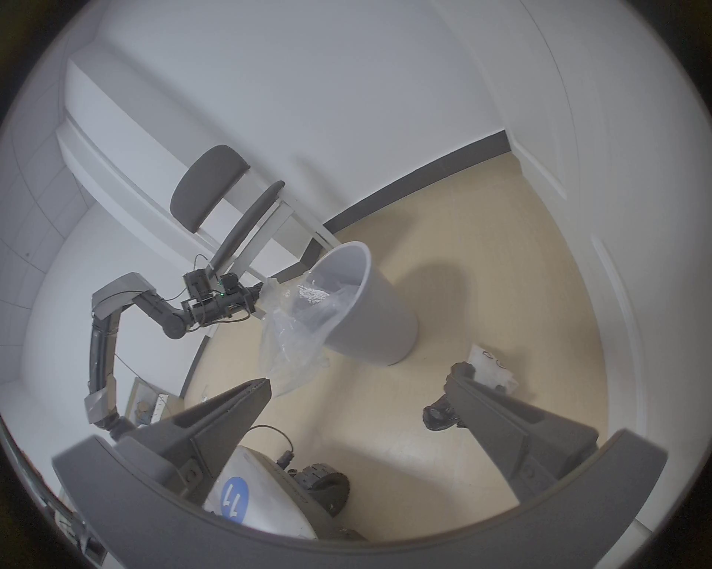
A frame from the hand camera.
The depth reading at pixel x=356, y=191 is 922 millimeters.
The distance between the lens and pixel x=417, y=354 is 416 millimeters.
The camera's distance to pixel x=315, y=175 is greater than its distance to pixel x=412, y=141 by 238 millimeters.
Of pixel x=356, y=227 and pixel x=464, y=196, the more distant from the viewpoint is pixel x=356, y=227.
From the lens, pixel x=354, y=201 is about 977 millimeters away.
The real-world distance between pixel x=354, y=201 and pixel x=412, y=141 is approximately 425 millimeters.
